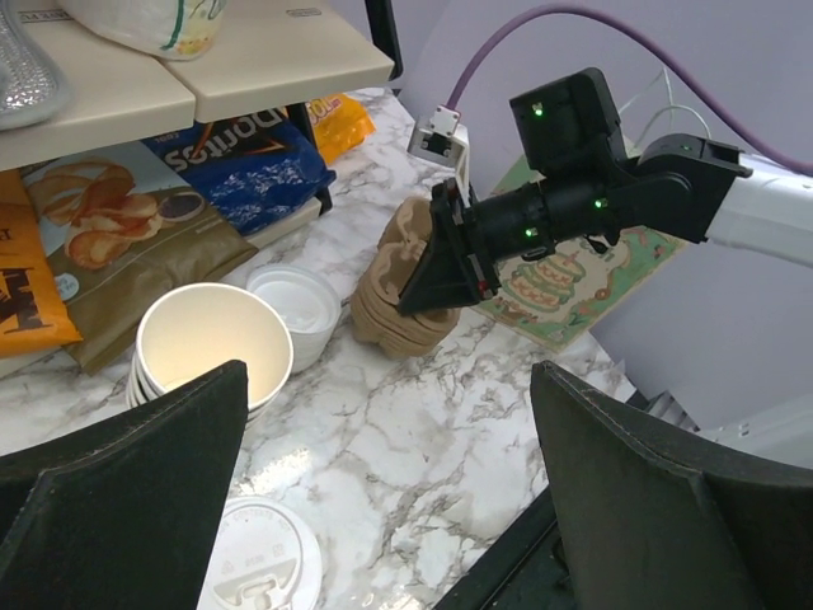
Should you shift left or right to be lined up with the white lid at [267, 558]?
left
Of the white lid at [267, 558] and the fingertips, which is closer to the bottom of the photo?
the white lid at [267, 558]
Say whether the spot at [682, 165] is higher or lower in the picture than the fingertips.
higher
